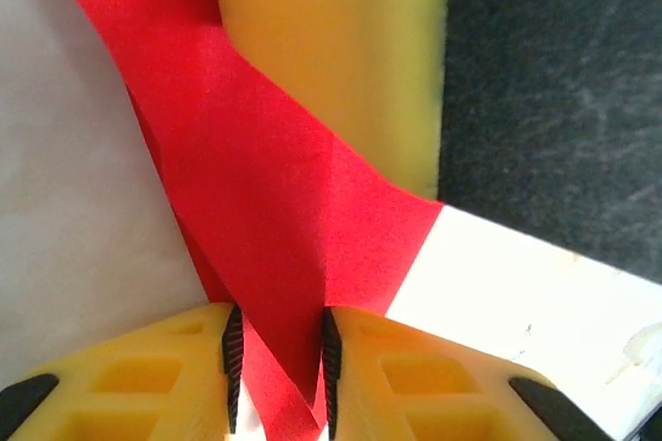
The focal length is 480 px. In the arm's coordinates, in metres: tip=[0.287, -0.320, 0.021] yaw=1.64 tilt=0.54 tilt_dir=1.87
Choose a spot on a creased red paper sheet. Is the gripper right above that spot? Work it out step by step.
Creased red paper sheet: at (294, 228)
Where the gripper would land: (283, 327)
Gap right in the image: about 0.002 m
Gap up in the image: about 0.021 m
Image right, in the arm's axes = (cos(yaw), sin(yaw)) = (cos(1.64), sin(1.64)) = (-0.069, 0.998)
Image up, in the arm's axes = (-sin(yaw), cos(yaw)) = (-0.998, -0.069)
Move = gap right * image right + gap up * image up = 0.002 * (-0.069, 0.998) + 0.021 * (-0.998, -0.069) = (-0.021, 0.001) m
New position = tip + move = (0.287, -0.320) + (-0.021, 0.001) = (0.266, -0.319) m
Distance to move = sqrt((-0.021)^2 + 0.001^2) = 0.021 m
Lined up (within 0.02 m)? 0.021 >= 0.02, so no
